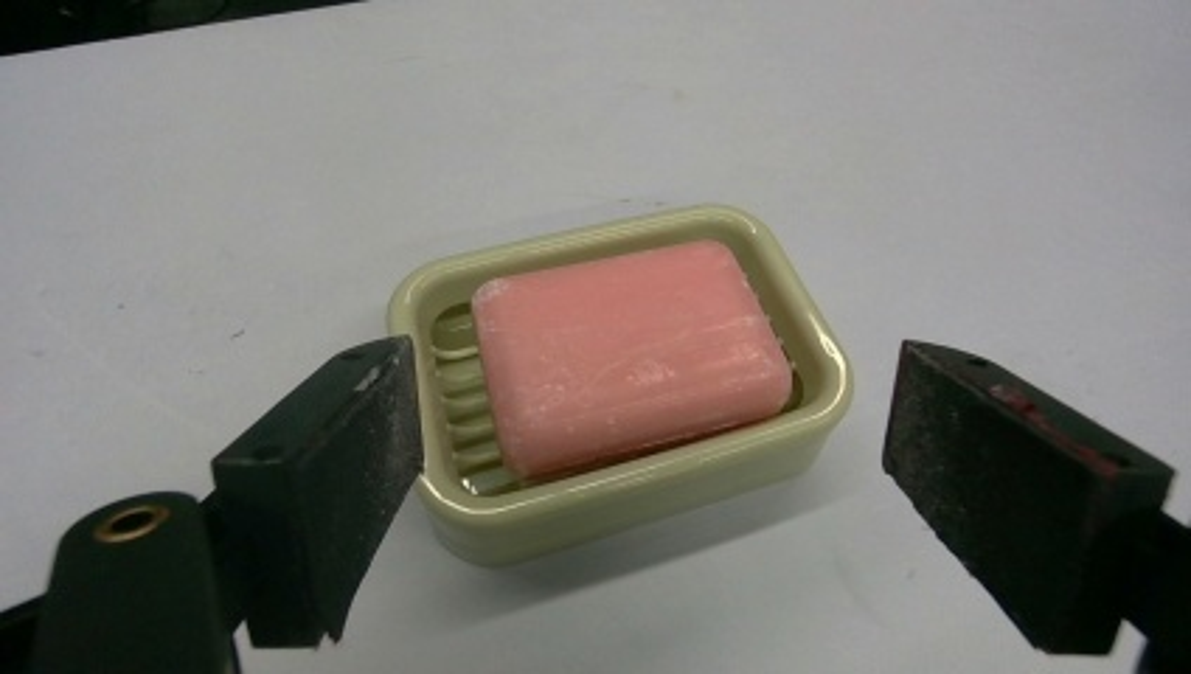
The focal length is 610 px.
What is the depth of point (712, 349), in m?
0.15
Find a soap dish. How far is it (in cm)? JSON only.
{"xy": [507, 520], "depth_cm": 14.5}
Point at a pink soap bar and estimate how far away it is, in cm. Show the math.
Pixel: (633, 358)
Endpoints: (489, 384), (767, 327)
Size in pixels = √((767 - 489)² + (384 - 327)²) = 284 px
Actual size ≈ 7.3 cm
Distance from the camera = focal length × actual size / size in pixels = 610 × 7.3 / 284 = 15.7 cm
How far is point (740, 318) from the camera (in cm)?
16.0
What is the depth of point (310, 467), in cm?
6.6
